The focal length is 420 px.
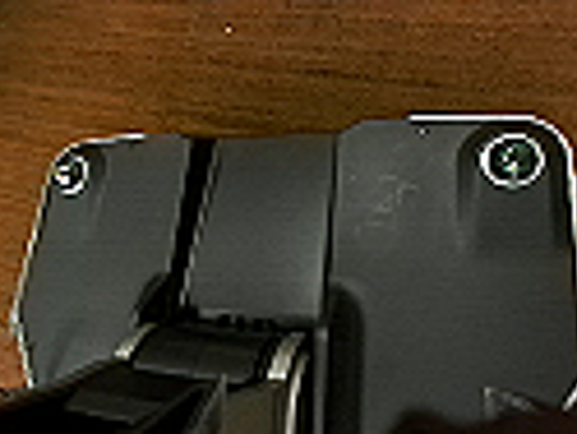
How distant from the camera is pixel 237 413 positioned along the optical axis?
299 mm

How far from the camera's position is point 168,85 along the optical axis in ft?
2.832

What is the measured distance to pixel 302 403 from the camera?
34.6cm

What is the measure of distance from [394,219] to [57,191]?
45.3cm

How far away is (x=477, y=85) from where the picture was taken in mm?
676

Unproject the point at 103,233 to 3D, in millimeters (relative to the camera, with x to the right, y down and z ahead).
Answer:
(-236, 21, 539)

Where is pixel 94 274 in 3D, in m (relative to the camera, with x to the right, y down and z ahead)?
(-0.241, 0.072, 0.526)

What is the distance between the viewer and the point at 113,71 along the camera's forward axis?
0.911 meters

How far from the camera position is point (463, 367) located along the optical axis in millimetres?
379

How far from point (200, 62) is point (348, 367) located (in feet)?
2.241

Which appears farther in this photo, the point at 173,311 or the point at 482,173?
the point at 173,311

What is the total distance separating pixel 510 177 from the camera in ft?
1.298

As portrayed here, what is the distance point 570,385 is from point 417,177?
23.0cm

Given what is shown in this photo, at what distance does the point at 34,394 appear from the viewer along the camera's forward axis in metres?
0.258

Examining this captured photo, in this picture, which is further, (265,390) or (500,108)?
(500,108)

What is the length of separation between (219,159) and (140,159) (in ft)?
0.330

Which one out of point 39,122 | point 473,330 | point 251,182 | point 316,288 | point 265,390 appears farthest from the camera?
point 39,122

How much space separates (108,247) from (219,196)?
0.152m

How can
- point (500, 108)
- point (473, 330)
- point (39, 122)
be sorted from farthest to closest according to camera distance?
point (39, 122) > point (500, 108) > point (473, 330)

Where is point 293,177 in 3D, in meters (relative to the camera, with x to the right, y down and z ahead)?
(0.006, -0.049, 0.522)

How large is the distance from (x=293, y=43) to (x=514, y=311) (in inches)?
24.34

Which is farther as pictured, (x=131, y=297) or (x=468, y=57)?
(x=468, y=57)

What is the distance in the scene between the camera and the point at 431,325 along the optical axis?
1.290ft
